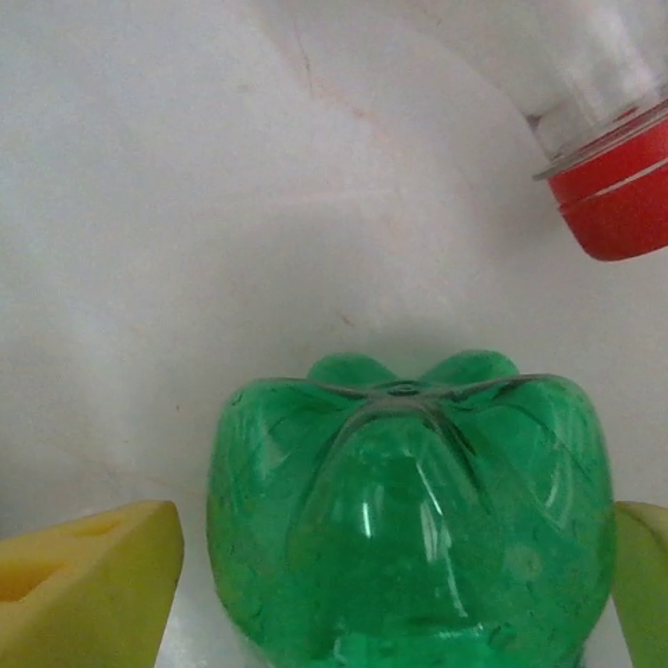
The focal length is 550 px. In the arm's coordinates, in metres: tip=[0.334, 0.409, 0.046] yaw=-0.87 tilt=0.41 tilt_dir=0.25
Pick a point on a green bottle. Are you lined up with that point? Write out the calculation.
Green bottle: at (422, 522)
Spot straight below the gripper: (394, 529)
Offset right in the picture ≈ -0.002 m
Offset up in the picture ≈ 0.013 m
Picture right, in the arm's axes = (cos(yaw), sin(yaw)) = (cos(-0.87), sin(-0.87)) = (0.645, -0.764)
Picture up, in the arm's axes = (-sin(yaw), cos(yaw)) = (0.764, 0.645)
Move = offset right · picture right + offset up · picture up = -0.002 · (0.645, -0.764) + 0.013 · (0.764, 0.645) = (0.009, 0.010) m
Target = tip + move = (0.334, 0.409) + (0.009, 0.010) = (0.343, 0.419) m
Length of the move = √(0.009² + 0.010²) = 0.013 m
Lined up (within 0.02 m)? 0.013 < 0.02, so yes
